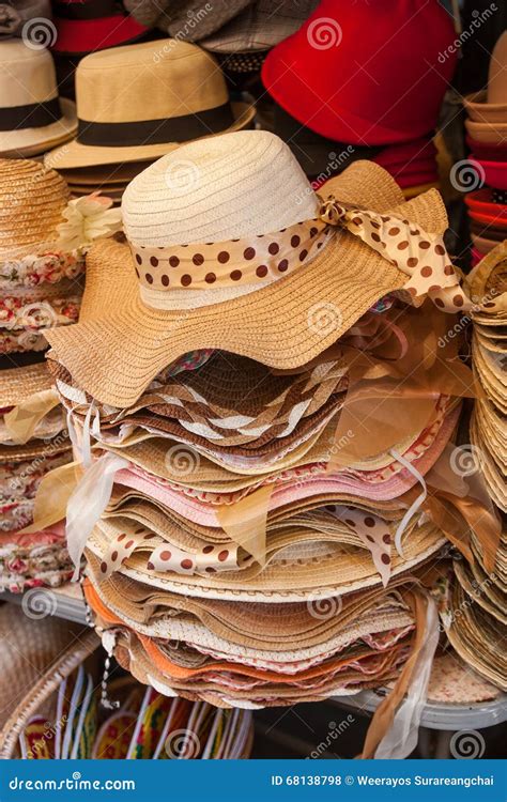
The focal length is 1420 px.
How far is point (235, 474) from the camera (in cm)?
136.2
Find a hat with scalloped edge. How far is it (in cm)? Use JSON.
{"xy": [247, 262], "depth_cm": 132.7}
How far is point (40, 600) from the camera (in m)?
1.67
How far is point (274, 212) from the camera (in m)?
1.32
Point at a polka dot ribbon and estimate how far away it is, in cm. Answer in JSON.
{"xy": [301, 250], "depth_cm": 135.5}
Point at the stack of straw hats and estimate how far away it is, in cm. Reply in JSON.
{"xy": [263, 427], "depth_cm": 132.7}
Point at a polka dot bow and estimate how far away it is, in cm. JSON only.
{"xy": [403, 252], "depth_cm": 133.9}
